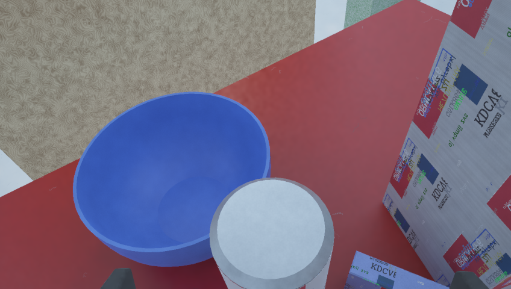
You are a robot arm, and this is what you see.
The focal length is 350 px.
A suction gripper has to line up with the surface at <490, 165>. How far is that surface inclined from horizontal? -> Approx. 90 degrees.
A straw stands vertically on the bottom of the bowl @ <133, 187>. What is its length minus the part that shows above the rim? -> Approx. 0.072 metres.
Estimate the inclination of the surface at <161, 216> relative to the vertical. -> Approx. 90 degrees.
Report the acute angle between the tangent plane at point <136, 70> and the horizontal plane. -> Approx. 90 degrees.
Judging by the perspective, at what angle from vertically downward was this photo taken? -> Approx. 40 degrees.
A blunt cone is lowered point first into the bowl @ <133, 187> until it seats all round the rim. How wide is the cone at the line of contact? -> Approx. 0.137 metres.
